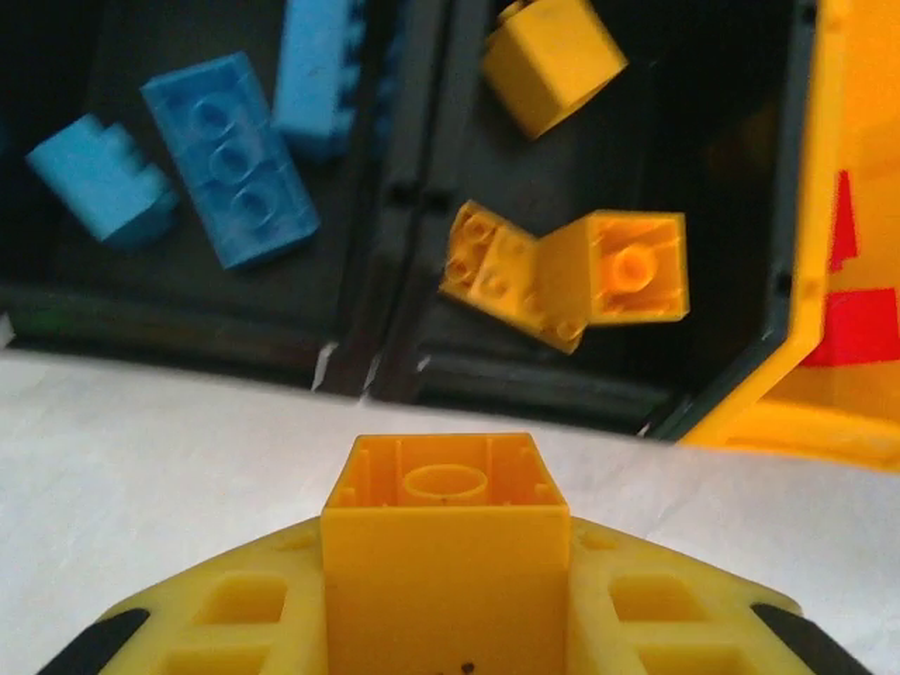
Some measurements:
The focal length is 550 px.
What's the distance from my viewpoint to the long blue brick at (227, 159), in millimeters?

184 mm

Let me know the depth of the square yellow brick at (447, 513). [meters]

0.070 m

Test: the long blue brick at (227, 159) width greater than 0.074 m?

no

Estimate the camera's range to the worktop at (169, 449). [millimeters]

197 mm

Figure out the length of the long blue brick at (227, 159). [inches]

2.6 in

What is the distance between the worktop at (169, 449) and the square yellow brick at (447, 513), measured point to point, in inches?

6.4 in

